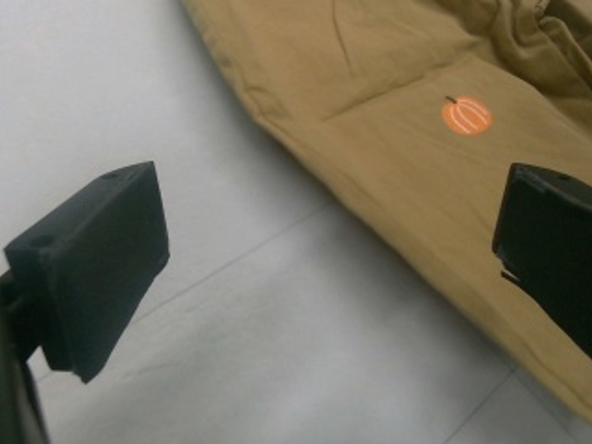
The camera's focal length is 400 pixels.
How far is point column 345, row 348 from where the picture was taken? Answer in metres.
0.139 m.
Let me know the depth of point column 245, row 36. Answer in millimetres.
199 mm.
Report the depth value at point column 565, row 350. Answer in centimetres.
13.4 cm.
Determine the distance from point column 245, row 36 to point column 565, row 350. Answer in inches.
7.5 in.
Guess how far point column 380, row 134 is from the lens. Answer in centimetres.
18.9 cm.
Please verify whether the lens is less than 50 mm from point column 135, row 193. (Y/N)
N.
